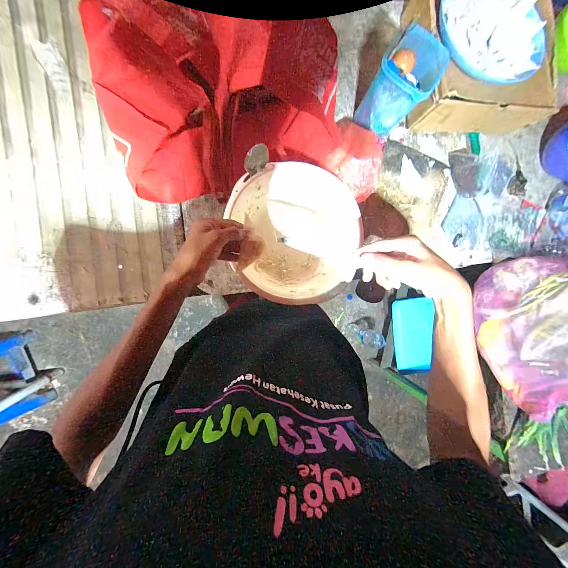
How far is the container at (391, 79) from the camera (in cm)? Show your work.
Edge pixels: (432, 34), (372, 132)
Physical size ~ 21.9 cm
Apparent size = sqrt((432 - 372)**2 + (132 - 34)**2) = 115 px
Focal length ~ 260 px
Depth = focal length * physical size / apparent size = 260 * 21.9 / 115 = 49.5 cm
